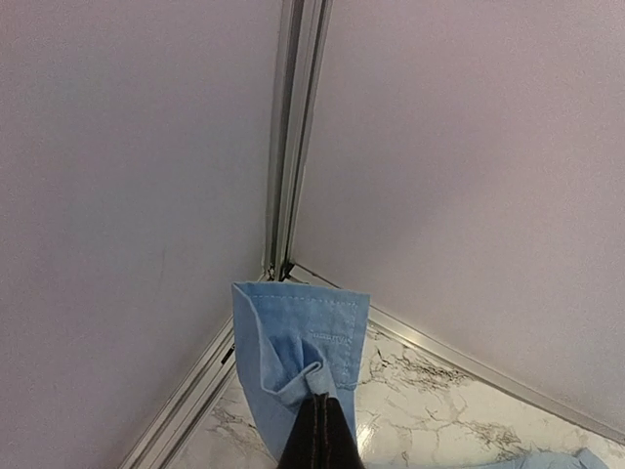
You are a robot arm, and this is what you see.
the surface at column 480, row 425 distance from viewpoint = 39.7 cm
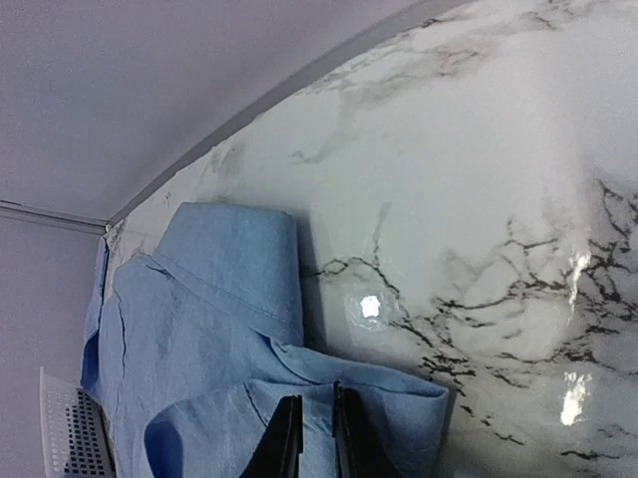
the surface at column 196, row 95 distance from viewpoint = 19.9 cm
